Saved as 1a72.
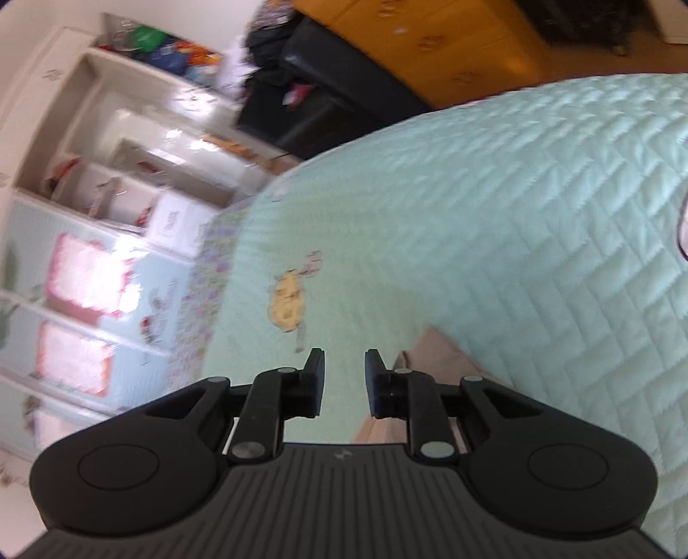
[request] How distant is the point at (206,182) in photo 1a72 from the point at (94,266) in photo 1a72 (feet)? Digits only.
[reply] 8
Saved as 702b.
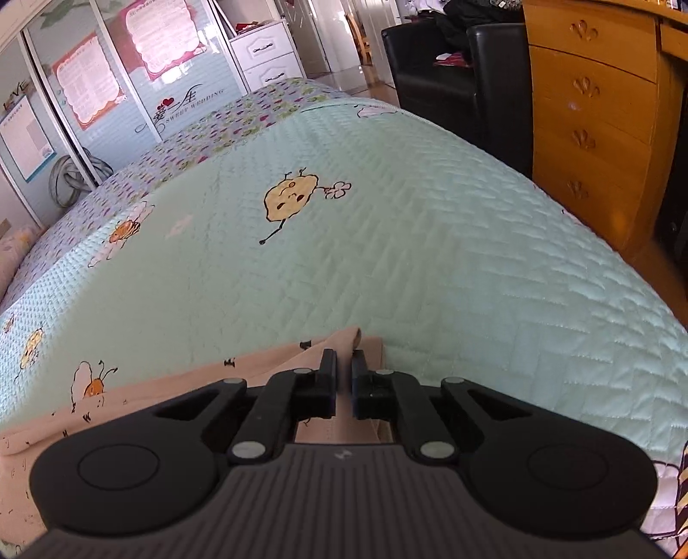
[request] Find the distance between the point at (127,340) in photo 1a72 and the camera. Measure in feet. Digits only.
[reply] 6
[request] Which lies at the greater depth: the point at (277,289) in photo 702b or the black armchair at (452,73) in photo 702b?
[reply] black armchair at (452,73) in photo 702b
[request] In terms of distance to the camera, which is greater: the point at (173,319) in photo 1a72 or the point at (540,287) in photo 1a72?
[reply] point at (173,319) in photo 1a72
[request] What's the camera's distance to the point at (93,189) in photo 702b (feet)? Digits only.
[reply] 6
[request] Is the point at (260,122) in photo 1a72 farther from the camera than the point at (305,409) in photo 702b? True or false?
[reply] True
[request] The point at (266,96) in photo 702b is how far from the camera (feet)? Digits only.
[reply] 3
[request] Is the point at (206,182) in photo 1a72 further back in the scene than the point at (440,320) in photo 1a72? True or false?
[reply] True
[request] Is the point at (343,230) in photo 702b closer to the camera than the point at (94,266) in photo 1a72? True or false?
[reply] True
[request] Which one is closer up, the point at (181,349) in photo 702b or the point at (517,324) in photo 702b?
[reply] point at (517,324) in photo 702b
